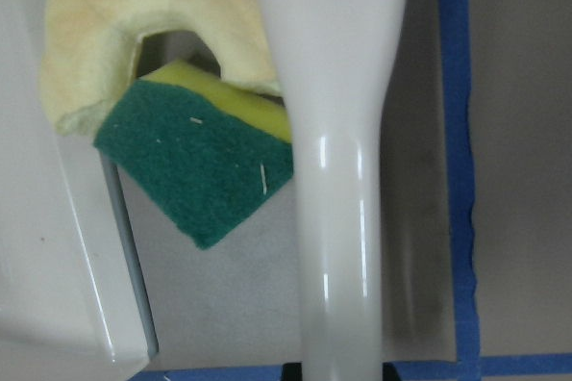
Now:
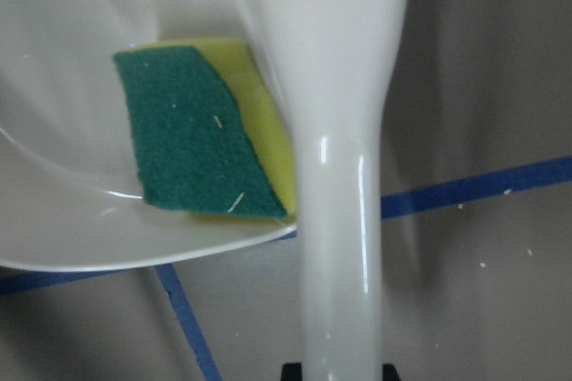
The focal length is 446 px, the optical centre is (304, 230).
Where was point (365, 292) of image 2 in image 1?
moved
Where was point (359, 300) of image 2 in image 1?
moved
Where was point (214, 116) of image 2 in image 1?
moved
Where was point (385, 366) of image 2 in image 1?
on the gripper
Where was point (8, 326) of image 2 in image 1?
out of view
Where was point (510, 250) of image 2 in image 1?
out of view
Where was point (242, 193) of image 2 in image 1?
moved
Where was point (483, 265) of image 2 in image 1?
out of view
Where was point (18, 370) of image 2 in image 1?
out of view
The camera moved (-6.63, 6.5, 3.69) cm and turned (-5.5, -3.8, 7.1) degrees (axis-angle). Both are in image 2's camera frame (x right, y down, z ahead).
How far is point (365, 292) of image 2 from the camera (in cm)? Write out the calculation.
Same point in image 1: it moved, so can't triangulate
Depth ≈ 12.2 cm
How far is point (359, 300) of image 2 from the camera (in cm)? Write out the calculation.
Same point in image 1: it moved, so can't triangulate
Depth ≈ 12.2 cm
